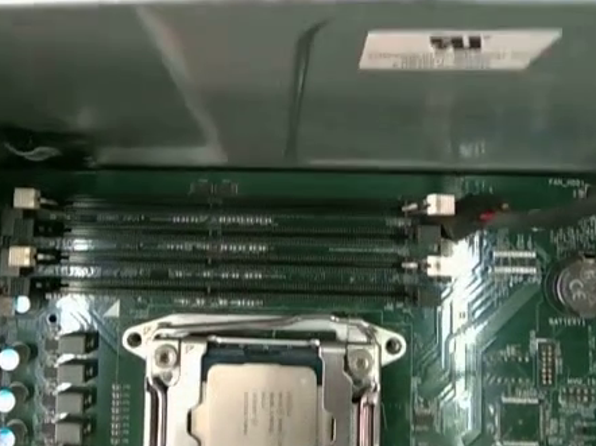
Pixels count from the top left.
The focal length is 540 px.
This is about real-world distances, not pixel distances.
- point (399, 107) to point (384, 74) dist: 2.3 cm
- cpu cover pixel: (171, 417)
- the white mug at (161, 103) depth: can't see any white mug
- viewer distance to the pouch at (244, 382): not visible
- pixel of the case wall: (223, 84)
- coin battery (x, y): (583, 286)
